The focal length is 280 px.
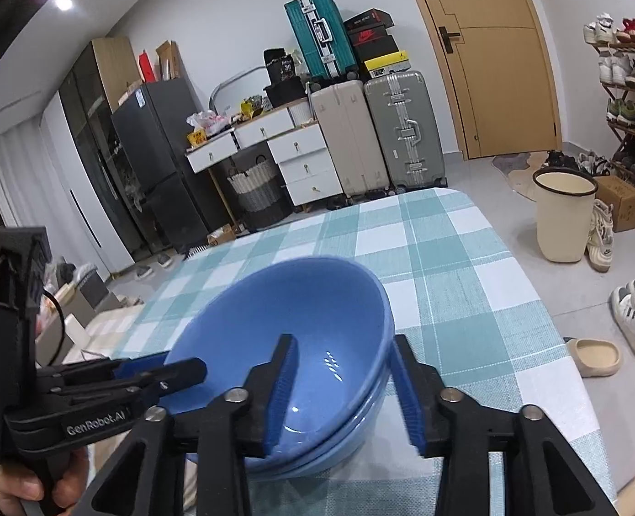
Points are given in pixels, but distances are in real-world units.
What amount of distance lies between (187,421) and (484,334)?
25.9 cm

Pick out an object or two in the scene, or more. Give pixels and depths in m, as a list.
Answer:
- cream bin [563,218]: 0.692 m

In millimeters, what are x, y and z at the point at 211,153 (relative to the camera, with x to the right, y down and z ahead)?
(-792, -775, 1874)

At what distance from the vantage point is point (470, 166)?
1.827 metres

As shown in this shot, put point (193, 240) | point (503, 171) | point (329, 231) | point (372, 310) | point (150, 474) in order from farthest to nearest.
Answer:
point (193, 240)
point (503, 171)
point (329, 231)
point (372, 310)
point (150, 474)

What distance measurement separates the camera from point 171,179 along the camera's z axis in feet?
6.825

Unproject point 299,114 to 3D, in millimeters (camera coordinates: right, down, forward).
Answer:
(-132, -951, 1681)

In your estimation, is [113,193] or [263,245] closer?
[263,245]

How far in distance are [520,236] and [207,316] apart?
129.3 cm

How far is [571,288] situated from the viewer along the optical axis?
0.679 m

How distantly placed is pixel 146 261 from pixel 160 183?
1213 millimetres

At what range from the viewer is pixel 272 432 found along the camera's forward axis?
7.0 centimetres

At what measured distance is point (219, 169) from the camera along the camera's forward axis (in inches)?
85.77

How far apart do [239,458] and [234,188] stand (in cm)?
223.8

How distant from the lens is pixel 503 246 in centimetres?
32.0

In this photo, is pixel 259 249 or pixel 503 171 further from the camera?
pixel 503 171

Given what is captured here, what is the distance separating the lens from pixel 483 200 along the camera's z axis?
138.4cm

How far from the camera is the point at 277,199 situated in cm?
213.9
